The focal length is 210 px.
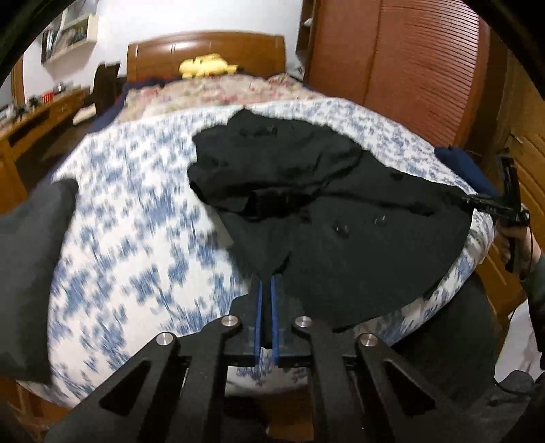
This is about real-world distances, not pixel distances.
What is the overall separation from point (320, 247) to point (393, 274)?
0.306 feet

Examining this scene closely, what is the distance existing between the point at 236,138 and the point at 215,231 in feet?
0.93

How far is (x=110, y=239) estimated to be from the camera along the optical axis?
232mm

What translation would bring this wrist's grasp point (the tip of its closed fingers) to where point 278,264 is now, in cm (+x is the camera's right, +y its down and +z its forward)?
(1.2, -0.2, 7.0)

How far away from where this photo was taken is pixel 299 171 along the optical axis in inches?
13.63

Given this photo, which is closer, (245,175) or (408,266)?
(408,266)

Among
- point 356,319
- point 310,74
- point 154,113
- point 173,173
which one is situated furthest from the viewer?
point 310,74

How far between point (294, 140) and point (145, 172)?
0.33 meters

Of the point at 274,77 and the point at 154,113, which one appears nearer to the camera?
the point at 154,113

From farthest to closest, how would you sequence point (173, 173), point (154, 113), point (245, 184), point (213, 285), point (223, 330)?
point (154, 113)
point (173, 173)
point (245, 184)
point (213, 285)
point (223, 330)

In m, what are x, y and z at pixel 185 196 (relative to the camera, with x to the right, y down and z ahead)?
(-0.128, -0.053, 0.310)

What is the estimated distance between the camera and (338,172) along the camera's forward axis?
1.199 feet

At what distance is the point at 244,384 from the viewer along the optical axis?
143mm

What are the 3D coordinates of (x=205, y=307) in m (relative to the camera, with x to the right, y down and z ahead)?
(-0.055, 0.069, 0.176)

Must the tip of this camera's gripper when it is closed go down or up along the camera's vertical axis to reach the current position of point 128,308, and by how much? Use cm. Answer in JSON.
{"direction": "down", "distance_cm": 4.1}

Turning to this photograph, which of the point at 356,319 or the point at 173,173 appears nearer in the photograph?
the point at 356,319

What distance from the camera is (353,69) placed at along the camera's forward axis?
3.167 ft

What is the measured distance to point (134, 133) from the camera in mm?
520

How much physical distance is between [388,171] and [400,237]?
234mm

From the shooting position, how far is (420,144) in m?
0.60

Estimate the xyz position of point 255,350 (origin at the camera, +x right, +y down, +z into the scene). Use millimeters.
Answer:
(-4, 42, 66)

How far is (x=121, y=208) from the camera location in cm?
28.3

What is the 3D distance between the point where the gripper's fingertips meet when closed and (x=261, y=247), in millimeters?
89

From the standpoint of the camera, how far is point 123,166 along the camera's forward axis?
37.2 centimetres

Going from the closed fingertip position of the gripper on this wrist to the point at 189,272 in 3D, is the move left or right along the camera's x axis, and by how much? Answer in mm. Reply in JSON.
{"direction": "left", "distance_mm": 81}

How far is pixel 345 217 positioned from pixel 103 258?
0.33 metres

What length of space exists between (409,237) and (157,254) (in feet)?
1.10
